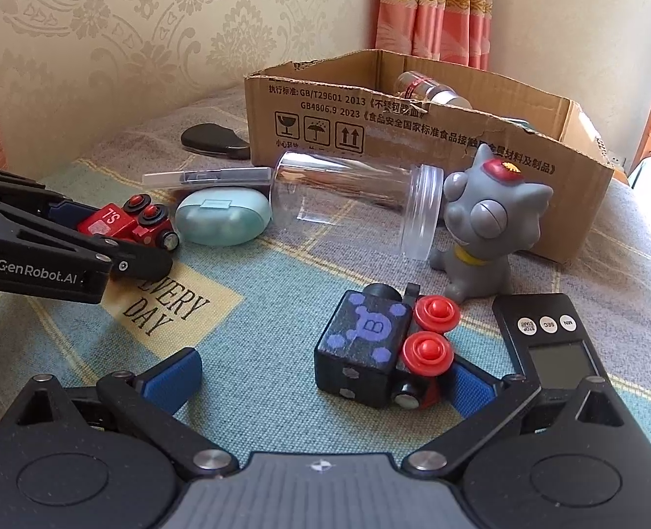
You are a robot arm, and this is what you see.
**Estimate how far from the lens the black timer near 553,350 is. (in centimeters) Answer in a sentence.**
It's 15.0 cm away.

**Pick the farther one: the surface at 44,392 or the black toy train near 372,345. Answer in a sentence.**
The black toy train near 372,345 is the more distant one.

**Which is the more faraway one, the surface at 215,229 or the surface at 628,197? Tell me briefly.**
The surface at 628,197, by depth.

